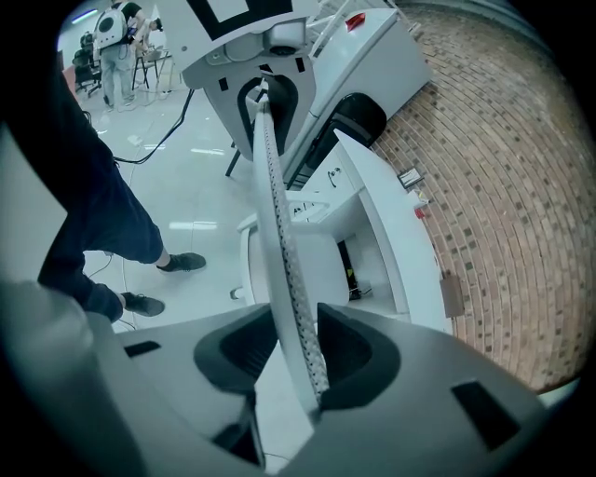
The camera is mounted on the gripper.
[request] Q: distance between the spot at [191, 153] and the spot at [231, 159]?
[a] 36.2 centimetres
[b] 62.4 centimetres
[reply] [a]
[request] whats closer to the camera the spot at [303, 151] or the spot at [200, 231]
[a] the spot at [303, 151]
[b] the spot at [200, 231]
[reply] [b]
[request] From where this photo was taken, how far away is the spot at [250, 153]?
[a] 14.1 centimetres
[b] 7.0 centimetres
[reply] [a]
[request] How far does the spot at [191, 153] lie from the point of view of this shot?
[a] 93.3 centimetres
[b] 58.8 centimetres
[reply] [a]
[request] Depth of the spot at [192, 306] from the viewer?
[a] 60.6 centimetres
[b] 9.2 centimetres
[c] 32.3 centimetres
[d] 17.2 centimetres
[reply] [a]
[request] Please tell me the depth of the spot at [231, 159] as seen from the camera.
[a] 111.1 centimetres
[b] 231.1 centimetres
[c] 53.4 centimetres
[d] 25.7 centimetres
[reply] [a]
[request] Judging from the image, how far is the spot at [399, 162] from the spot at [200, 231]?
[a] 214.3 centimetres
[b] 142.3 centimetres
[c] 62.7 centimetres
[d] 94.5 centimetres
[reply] [b]
